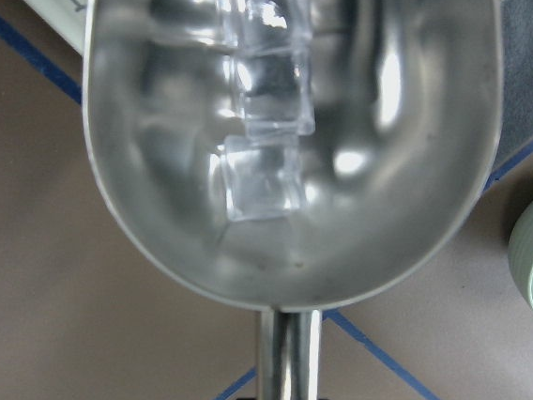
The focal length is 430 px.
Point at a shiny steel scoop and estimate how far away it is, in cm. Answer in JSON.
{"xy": [292, 120], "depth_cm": 14.8}
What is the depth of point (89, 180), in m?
0.295
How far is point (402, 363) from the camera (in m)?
0.430
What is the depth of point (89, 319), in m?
0.344
